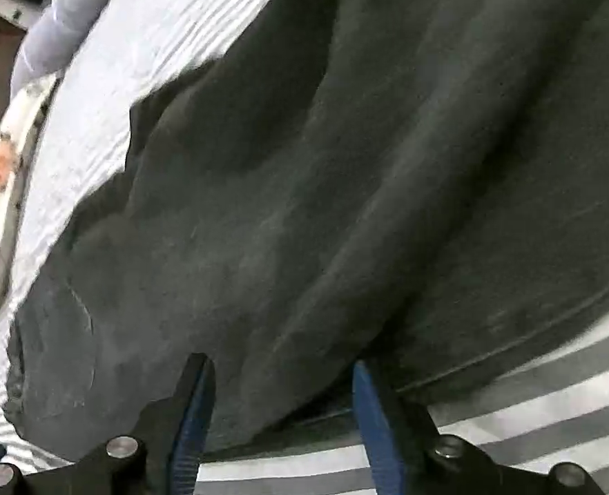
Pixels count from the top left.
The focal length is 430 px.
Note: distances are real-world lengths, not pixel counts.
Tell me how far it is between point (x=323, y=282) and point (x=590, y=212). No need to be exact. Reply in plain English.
They're about 87 millimetres apart.

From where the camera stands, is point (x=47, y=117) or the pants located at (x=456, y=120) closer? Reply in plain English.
The pants located at (x=456, y=120).

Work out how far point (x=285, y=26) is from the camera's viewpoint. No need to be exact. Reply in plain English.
176 millimetres, roughly.

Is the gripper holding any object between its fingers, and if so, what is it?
The gripper's fingers are apart and do not appear to be holding anything.

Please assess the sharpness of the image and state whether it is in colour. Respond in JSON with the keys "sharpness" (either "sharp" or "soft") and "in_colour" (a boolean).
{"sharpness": "soft", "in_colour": true}

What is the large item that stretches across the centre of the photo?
It is a dark garment that appears to be a pair of trousers.

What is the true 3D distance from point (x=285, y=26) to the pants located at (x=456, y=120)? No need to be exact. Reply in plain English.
Best guess: 98 millimetres.

